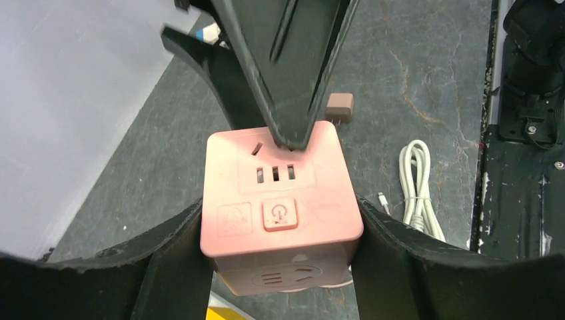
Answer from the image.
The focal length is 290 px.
Between the surface at (178,249) and the surface at (374,53), how much farther out is the latter? Answer: About 455 millimeters
how far is it the surface at (130,113) to the surface at (515,231) Answer: About 769 millimeters
At what distance from the camera does the surface at (515,231) appear? Answer: About 342 millimeters
